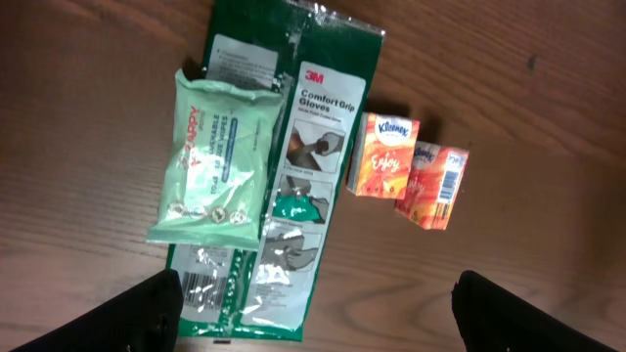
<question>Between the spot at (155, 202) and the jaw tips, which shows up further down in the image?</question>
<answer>the jaw tips</answer>
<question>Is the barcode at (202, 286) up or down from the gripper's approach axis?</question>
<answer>down</answer>
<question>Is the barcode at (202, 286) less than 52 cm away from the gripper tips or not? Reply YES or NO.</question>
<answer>YES</answer>
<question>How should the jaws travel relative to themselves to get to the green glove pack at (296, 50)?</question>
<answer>2 cm to the left, 5 cm up, 20 cm forward</answer>
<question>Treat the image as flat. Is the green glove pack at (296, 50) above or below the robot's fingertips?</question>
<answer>above</answer>
